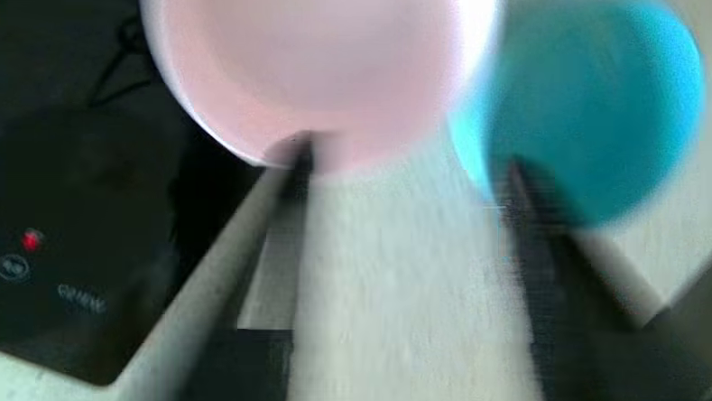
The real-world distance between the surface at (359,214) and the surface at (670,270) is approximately 22.8 cm.
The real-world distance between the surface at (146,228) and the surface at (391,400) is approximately 17.6 cm.
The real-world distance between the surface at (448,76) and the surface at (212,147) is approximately 11.3 cm.
